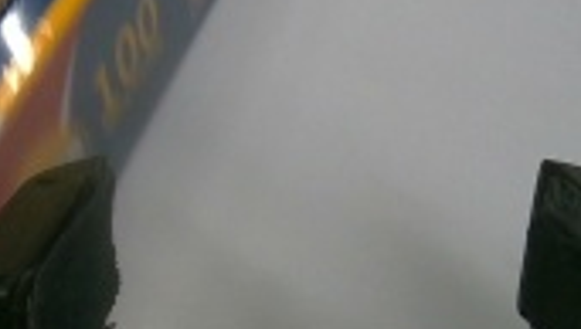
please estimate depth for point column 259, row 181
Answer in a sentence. The distance from the camera to point column 259, row 181 is 200 millimeters.
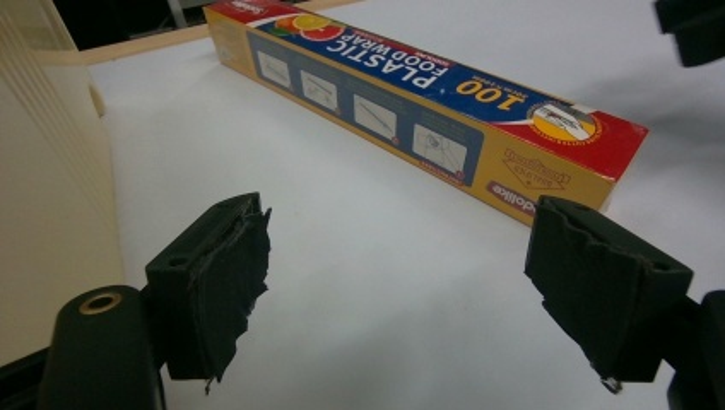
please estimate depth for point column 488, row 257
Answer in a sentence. The distance from the camera to point column 488, row 257 is 203 millimeters.
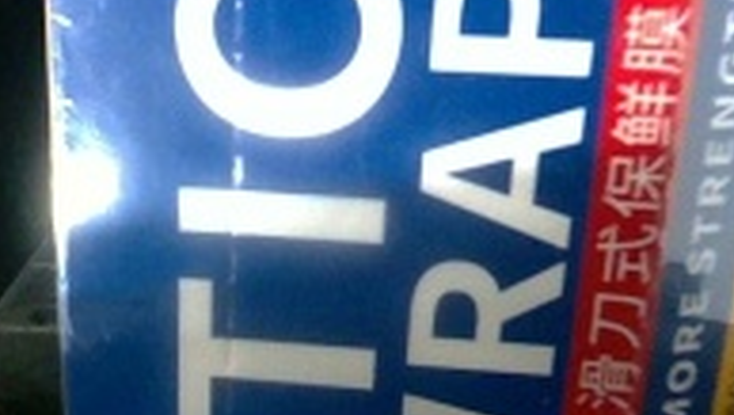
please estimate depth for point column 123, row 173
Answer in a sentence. The distance from the camera to point column 123, row 173 is 63 millimeters.
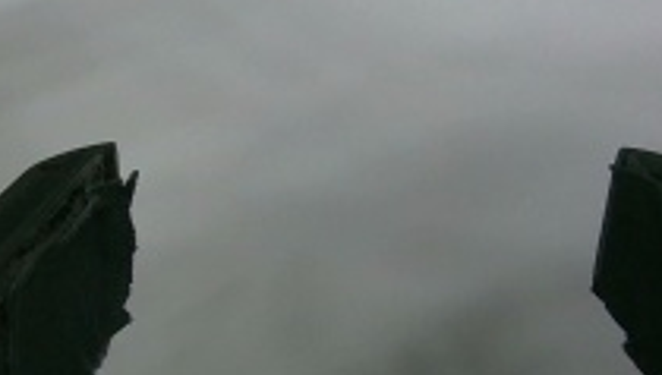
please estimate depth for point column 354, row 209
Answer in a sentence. The distance from the camera to point column 354, row 209 is 225 millimeters.
